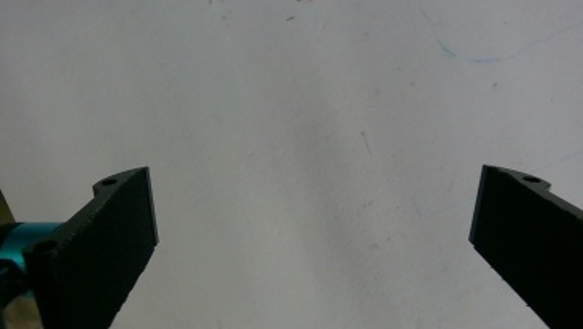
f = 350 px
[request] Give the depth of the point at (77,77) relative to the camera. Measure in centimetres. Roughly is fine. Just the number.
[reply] 22
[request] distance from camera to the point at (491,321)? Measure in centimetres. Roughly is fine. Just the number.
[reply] 22
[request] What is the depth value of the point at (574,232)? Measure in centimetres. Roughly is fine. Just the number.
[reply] 7
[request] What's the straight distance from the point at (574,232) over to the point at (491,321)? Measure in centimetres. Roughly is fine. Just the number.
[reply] 19
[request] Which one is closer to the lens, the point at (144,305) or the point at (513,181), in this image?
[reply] point at (513,181)
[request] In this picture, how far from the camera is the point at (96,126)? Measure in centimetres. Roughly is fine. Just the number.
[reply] 22
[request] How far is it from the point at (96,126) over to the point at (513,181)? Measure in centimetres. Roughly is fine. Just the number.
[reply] 23
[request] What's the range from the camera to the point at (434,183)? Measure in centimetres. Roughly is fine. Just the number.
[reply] 22
